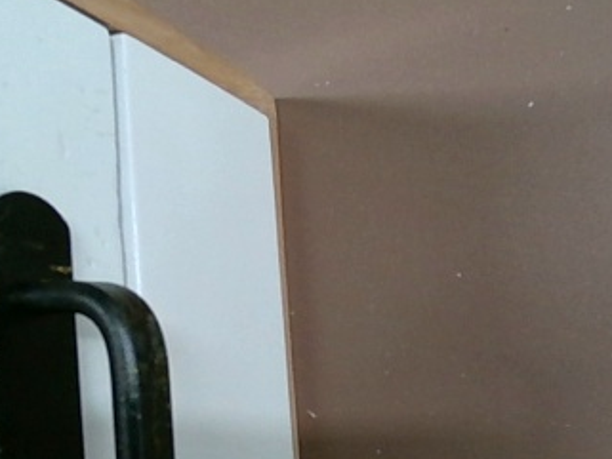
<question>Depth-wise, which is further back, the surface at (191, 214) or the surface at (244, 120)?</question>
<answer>The surface at (244, 120)</answer>
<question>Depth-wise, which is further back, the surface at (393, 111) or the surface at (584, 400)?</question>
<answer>The surface at (393, 111)</answer>
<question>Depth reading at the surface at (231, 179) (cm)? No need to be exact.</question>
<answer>Roughly 28cm</answer>
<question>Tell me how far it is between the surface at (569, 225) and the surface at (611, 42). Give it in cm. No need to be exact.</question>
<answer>Roughly 7cm</answer>
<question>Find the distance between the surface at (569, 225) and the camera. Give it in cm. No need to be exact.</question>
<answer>Roughly 27cm</answer>
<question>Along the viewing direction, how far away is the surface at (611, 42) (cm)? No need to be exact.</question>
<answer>Roughly 28cm</answer>
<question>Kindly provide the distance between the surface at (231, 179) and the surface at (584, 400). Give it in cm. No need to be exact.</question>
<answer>Roughly 15cm</answer>
